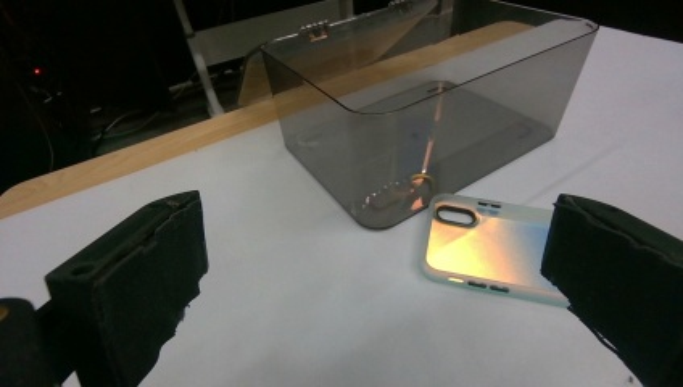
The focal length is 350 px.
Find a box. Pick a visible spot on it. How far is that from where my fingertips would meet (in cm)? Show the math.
Where the fingertips would meet: pixel (371, 217), depth: about 11.4 cm
Box: pixel (421, 87), depth: about 43.1 cm
Ahead = object depth - fingertip depth = 43.1 - 11.4 = 31.7 cm
Right of the fingertips: about 8.8 cm
Down from the fingertips: about -13.8 cm
Straight-line distance = sqrt(ahead^2 + right^2 + down^2) = sqrt(31.7^2 + 8.8^2 + (-13.8)^2) = 35.7 cm
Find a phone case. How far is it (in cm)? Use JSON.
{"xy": [487, 237], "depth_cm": 24.7}
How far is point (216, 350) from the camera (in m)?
0.204
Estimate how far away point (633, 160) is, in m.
0.297
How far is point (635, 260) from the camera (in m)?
0.068
